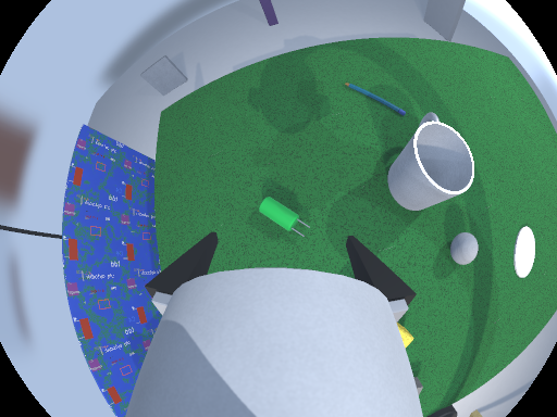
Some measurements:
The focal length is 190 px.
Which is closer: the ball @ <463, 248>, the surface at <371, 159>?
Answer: The ball @ <463, 248>
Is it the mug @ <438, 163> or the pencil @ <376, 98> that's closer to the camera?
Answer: The mug
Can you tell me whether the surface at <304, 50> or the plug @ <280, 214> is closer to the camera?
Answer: The plug @ <280, 214>
